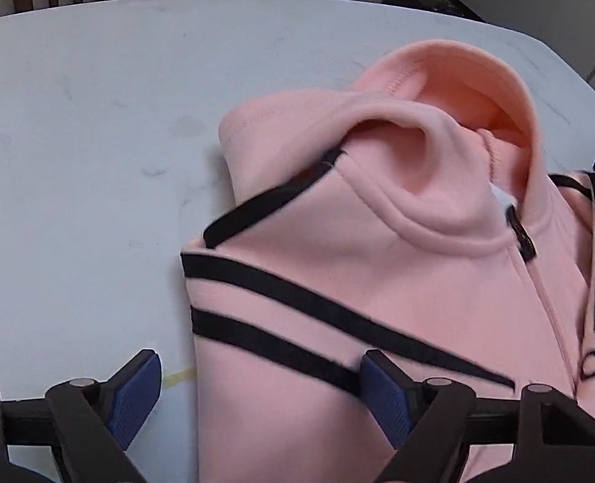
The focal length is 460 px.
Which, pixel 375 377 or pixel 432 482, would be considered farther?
pixel 375 377

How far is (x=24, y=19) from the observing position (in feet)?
0.902

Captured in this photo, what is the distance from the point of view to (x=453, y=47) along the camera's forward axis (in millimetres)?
200

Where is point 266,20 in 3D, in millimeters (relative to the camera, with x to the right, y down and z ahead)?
(-23, -182, 348)

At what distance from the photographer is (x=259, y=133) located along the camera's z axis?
183mm

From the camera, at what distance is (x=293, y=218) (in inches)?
6.12

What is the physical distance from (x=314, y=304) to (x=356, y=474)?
62mm

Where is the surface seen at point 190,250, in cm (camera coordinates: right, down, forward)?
(-3.9, 0.3, 16.7)

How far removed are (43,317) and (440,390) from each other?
15.2cm

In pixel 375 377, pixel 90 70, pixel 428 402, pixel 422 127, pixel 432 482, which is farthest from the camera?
pixel 90 70

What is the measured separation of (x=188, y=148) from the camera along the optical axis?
241 millimetres

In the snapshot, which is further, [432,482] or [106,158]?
[106,158]

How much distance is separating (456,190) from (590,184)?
0.186m

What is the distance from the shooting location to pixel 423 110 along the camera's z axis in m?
0.159

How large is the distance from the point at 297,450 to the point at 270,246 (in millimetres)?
70

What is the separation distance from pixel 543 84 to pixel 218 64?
380 millimetres

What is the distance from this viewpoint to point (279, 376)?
5.68 inches

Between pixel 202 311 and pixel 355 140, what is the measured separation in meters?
0.081

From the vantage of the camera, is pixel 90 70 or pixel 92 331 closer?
pixel 92 331

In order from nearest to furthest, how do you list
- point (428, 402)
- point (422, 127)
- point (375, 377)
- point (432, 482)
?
point (432, 482) < point (428, 402) < point (375, 377) < point (422, 127)

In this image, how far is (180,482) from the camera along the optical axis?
5.79 inches

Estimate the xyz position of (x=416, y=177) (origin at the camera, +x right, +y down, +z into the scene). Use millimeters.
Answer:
(45, -24, 169)

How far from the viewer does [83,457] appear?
67 millimetres
